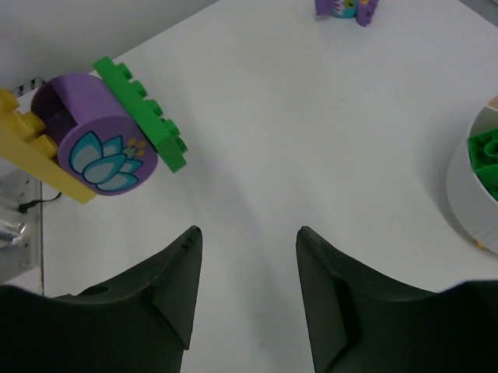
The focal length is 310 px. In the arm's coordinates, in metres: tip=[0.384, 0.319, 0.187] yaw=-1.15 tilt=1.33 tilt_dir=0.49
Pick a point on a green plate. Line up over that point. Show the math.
Green plate: at (141, 113)
Where the gripper would land: (301, 295)
Gap right in the picture ≈ -0.040 m
Gap up in the picture ≈ 0.051 m
Picture right, in the arm's axes = (cos(yaw), sin(yaw)) = (cos(-1.15), sin(-1.15)) = (0.408, -0.913)
Picture up, in the arm's axes = (-sin(yaw), cos(yaw)) = (0.913, 0.408)
Move = gap right × picture right + gap up × picture up = -0.040 × (0.408, -0.913) + 0.051 × (0.913, 0.408) = (0.030, 0.057) m
Goal = tip + move = (0.384, 0.319) + (0.030, 0.057) = (0.414, 0.376) m
Length of the move = √(0.030² + 0.057²) = 0.064 m
Lined up before the move (within 0.02 m)? 0.064 ≥ 0.02, so no
